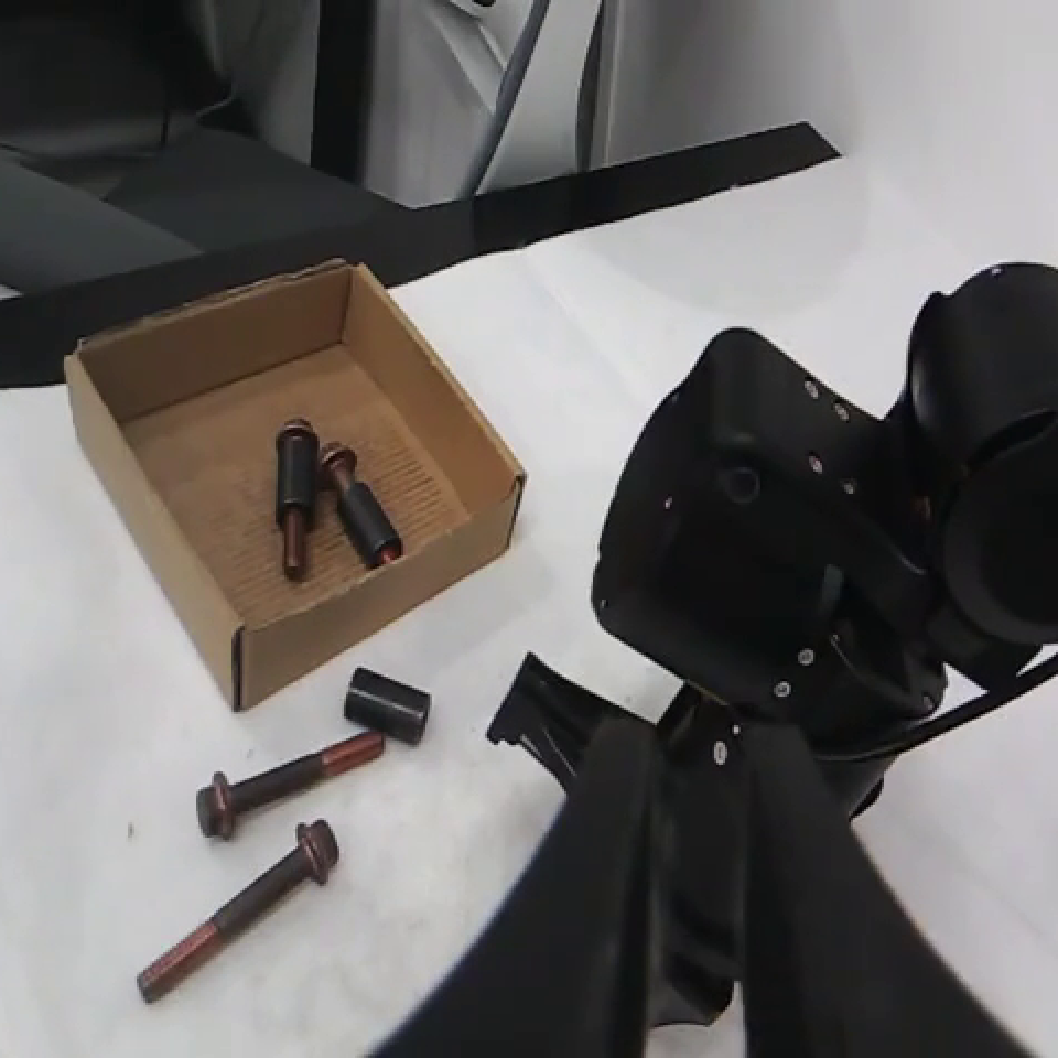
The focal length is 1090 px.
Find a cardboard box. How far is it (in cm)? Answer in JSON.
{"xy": [395, 567], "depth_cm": 42.7}
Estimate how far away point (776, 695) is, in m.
0.296
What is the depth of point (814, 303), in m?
0.706
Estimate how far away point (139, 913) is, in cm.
34.8
